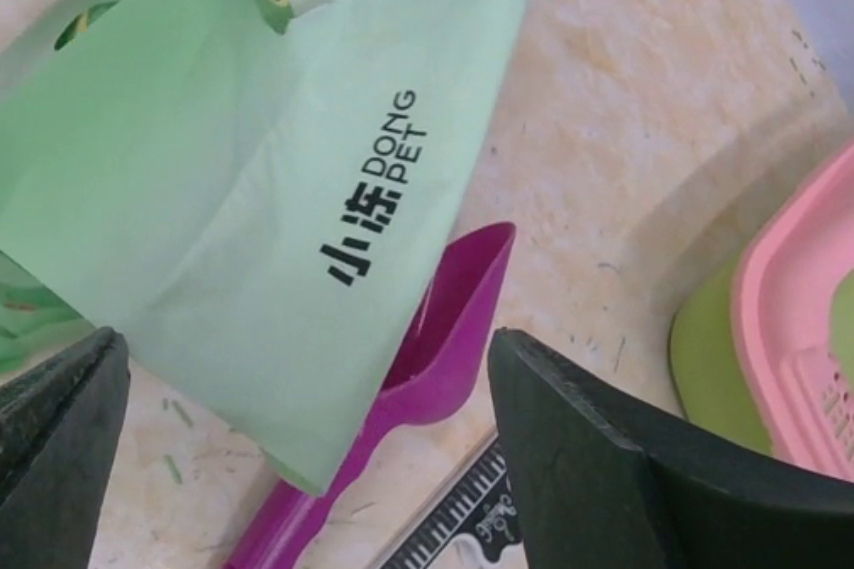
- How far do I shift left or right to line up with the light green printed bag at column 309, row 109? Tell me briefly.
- Roughly 2 mm left.
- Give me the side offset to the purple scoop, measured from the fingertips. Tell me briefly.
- Close to 48 mm right.
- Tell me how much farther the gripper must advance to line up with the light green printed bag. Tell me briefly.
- Around 74 mm forward.
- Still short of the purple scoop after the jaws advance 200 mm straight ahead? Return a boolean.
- false
